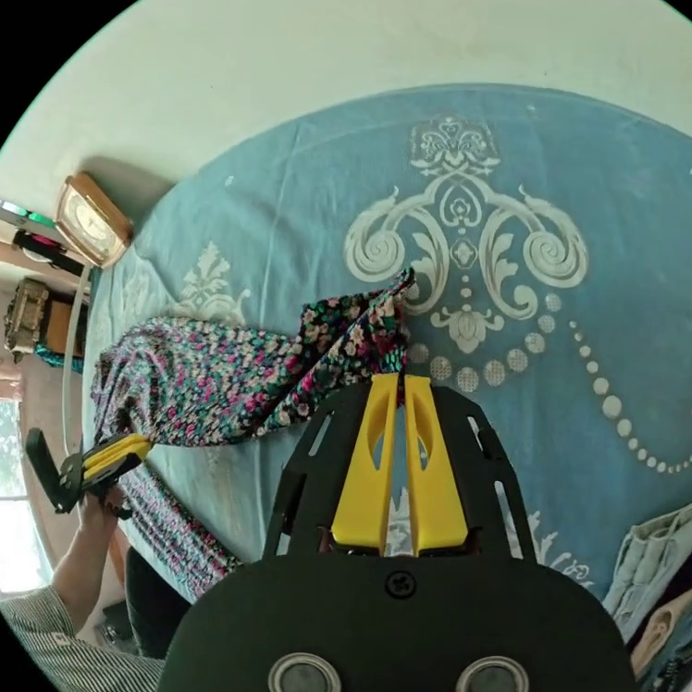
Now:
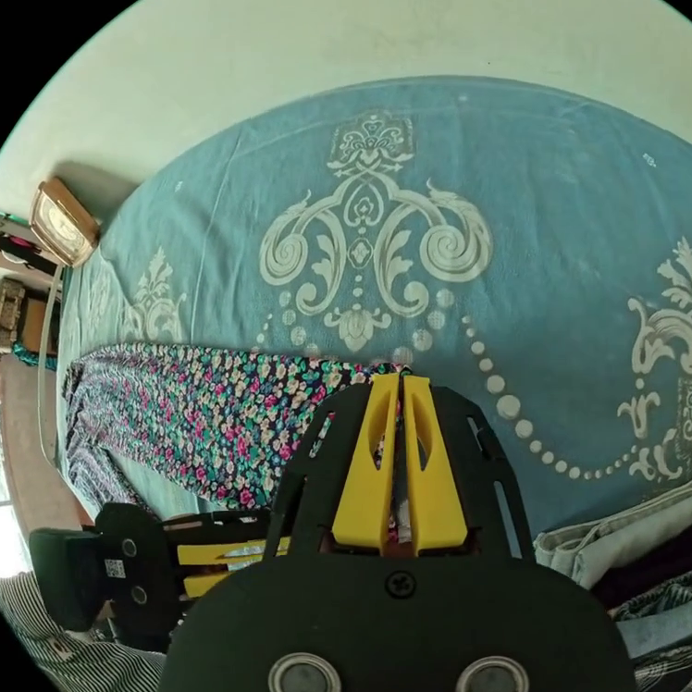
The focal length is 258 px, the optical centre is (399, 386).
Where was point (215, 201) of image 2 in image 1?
[279, 194]
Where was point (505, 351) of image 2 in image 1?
[607, 354]
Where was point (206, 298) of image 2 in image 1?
[279, 294]
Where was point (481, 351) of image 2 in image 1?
[588, 354]
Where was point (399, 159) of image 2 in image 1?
[486, 163]
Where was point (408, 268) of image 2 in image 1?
[515, 272]
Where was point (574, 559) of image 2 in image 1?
[665, 545]
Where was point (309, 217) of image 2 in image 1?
[400, 214]
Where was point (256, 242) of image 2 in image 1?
[339, 237]
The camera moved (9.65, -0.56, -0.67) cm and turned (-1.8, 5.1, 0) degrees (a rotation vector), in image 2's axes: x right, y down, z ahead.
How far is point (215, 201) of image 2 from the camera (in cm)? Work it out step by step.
Match in image 1: (279, 194)
Lens distortion: too large to triangulate
Depth by eye ≈ 32.5 cm
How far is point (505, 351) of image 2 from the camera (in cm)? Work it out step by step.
Match in image 1: (607, 354)
Lens distortion: too large to triangulate
Depth by eye ≈ 25.1 cm
